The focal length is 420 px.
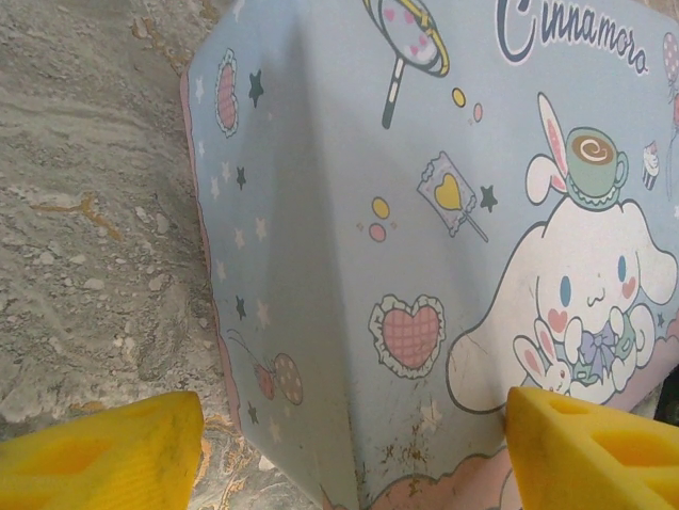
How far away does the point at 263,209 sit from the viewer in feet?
0.274

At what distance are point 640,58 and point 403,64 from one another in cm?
9.8

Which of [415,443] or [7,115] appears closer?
[415,443]

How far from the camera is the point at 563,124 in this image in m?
0.101

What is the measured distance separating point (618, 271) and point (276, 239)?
0.103m

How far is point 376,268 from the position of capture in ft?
0.233

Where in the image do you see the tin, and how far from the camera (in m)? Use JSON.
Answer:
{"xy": [424, 212], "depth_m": 0.077}

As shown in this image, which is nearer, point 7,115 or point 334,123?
point 334,123

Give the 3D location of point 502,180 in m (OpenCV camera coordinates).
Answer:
(0.035, -0.016, 0.088)

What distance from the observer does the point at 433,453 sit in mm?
79

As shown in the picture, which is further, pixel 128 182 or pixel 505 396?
pixel 128 182

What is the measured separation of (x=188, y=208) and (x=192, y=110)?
0.030 m

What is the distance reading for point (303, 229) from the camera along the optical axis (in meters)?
0.073

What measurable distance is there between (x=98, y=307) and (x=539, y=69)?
0.126 meters

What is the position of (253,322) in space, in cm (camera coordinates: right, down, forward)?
(-2.0, 1.6, 9.8)

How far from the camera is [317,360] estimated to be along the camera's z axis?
76 millimetres

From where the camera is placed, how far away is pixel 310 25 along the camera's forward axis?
65 mm

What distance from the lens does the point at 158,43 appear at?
12.1cm
